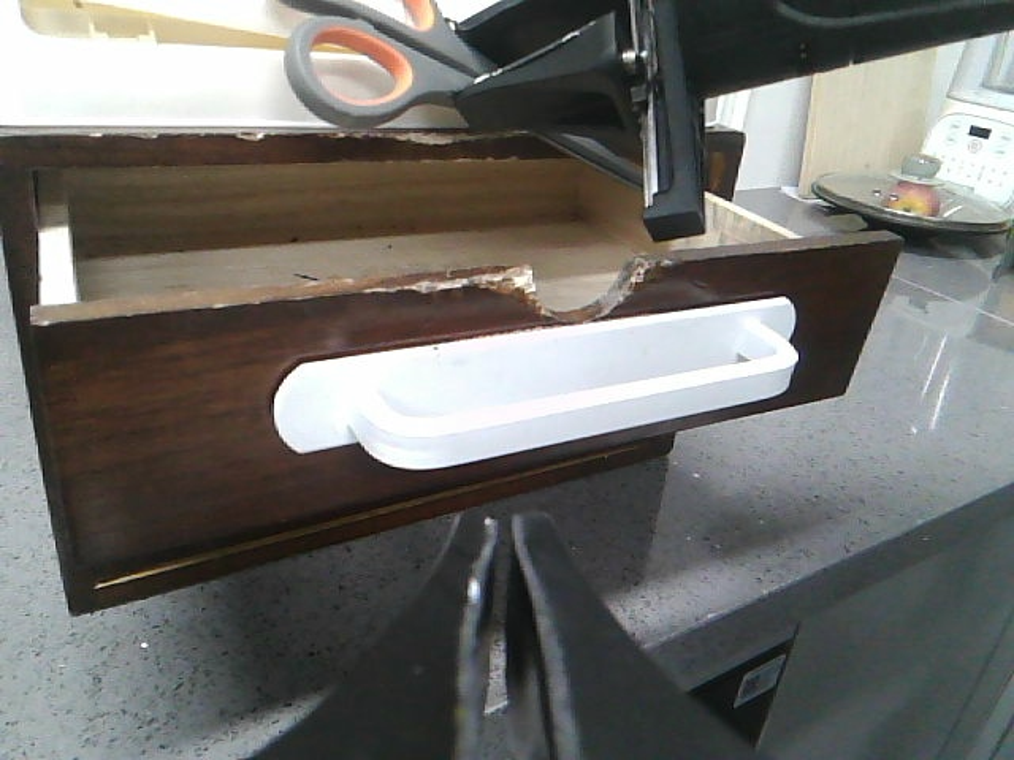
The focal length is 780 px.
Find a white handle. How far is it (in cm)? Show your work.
Location: (539, 382)
Edges: (277, 430), (796, 352)
Apparent size = √((796 - 277)² + (430 - 352)²) = 525 px
True size ≈ 18.1 cm
Depth = focal length × true size / apparent size = 780 × 18.1 / 525 = 26.9 cm
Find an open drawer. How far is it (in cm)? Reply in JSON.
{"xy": [176, 429], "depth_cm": 21.9}
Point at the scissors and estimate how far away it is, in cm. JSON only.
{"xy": [357, 54], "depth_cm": 29.6}
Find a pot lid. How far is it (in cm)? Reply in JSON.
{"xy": [911, 197], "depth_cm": 112.1}
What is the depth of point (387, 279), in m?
0.235
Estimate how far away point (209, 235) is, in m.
0.414
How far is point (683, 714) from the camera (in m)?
0.067
